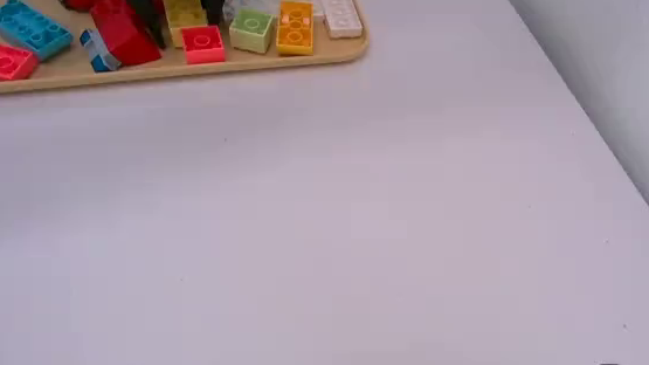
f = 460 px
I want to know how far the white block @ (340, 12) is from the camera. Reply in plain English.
About 45.6 cm.
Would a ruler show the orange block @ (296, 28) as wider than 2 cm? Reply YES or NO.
YES
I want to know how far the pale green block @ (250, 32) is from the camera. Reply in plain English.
40.9 cm or so.
